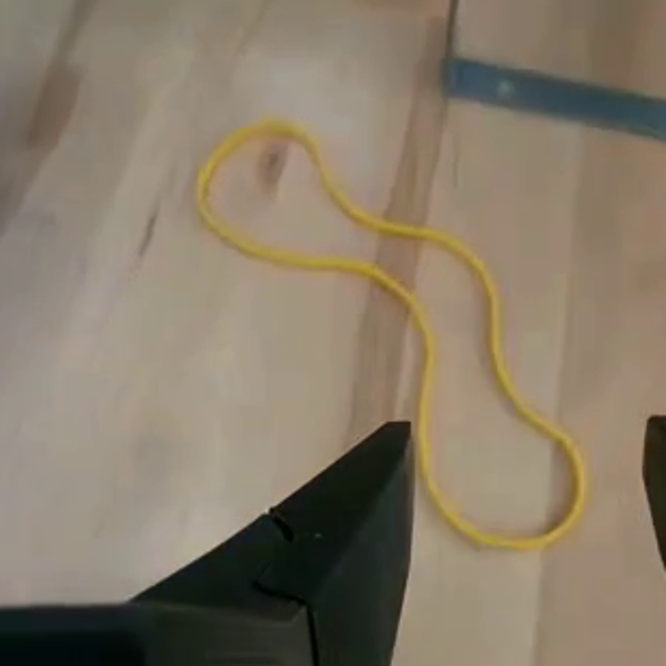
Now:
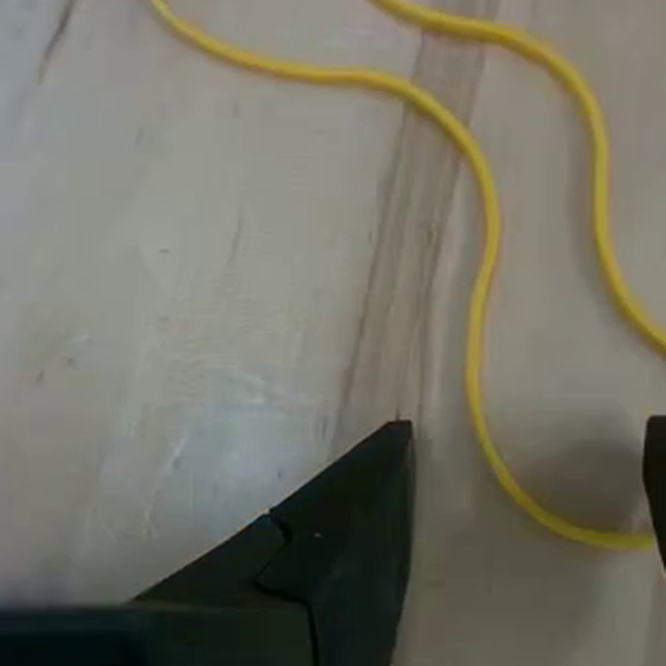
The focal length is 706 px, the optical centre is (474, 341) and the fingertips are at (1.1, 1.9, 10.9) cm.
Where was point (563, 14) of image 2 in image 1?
[468, 221]
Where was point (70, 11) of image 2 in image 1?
[152, 225]
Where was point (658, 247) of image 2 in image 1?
[533, 363]
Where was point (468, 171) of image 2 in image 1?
[413, 321]
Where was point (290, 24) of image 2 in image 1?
[295, 231]
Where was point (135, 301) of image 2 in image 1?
[206, 410]
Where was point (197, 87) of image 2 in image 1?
[237, 274]
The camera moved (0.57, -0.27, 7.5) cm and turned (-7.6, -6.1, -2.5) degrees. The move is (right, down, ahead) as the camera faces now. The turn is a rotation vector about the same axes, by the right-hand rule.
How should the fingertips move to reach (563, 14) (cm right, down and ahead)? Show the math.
Same point in image 1: (468, 221)
Lens distortion: small
Without the rotation = (468, 221) rotated by (7.6, 6.1, 2.5) degrees = (552, 122)
Disparity in y = 122 - 14 = 108 px
Pixels from centre = 122 - 341 = -219 px
Depth = (focal length * move down - pixels from centre * move ahead) / disparity = (706 * (-0.27) - (-219) * 7.5) / 108 = (-190.62 - (-1642.5)) / 108 = 1451.88 / 108 = 13.4 cm
Right of the camera = (x - centre x) * depth / focal length = (563 - 474) * 13.4 / 706 = 1.7 cm
Down from the camera = (y - centre y) * depth / focal length = (14 - 341) * 13.4 / 706 = -6.2 cm
Offset = (right, down, depth) - fingertips = (1.7, -6.2, 13.4) - (1.1, 1.9, 10.9) = (0.6, -8.1, 2.5) cm
Between the fingers? no
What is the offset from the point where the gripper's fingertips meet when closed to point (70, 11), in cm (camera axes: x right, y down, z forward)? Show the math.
Same point in image 1: (152, 225)
Lens distortion: small
Without the rotation = (152, 225) rotated by (7.6, 6.1, 2.5) degrees = (238, 121)
Disparity in x = 238 - 70 = 168 px
Pixels from centre = 238 - 474 = -236 px
Depth = (focal length * move right - pixels from centre * move ahead) / disparity = (706 * 0.57 - (-236) * 7.5) / 168 = (402.42 - (-1770)) / 168 = 2172.42 / 168 = 12.9 cm
Right of the camera = (x - centre x) * depth / focal length = (70 - 474) * 12.9 / 706 = -7.4 cm
Down from the camera = (y - centre y) * depth / focal length = (11 - 341) * 12.9 / 706 = -6.0 cm
Offset = (right, down, depth) - fingertips = (-7.4, -6.0, 12.9) - (1.1, 1.9, 10.9) = (-8.5, -7.9, 2.0) cm
Between the fingers? no
